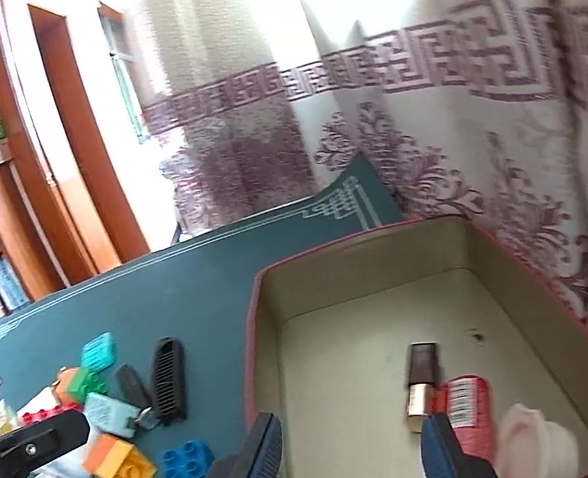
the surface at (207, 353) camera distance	13.7 inches
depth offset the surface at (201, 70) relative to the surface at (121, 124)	-86.6 inches
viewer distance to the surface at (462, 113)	10.0 inches
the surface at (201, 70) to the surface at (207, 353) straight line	15.4 inches
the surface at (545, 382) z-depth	7.9 inches
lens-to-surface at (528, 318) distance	9.1 inches
